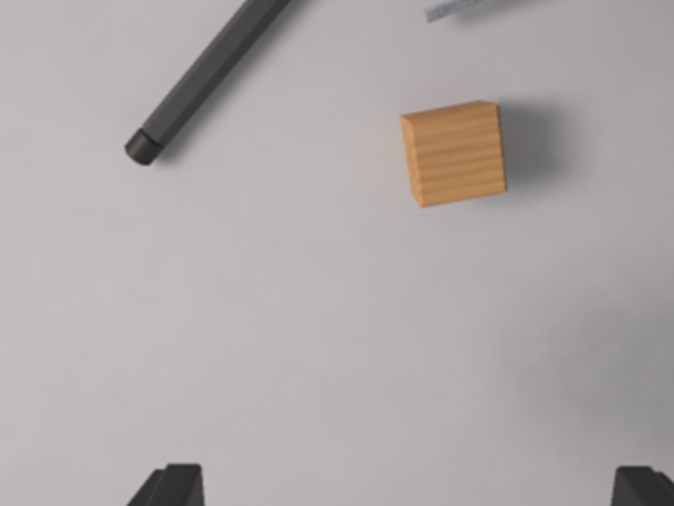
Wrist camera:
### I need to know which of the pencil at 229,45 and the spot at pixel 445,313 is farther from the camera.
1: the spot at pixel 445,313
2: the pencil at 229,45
1

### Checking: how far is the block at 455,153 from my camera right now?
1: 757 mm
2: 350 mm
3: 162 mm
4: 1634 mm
3

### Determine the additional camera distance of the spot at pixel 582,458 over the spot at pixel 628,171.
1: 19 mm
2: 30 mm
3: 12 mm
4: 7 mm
2

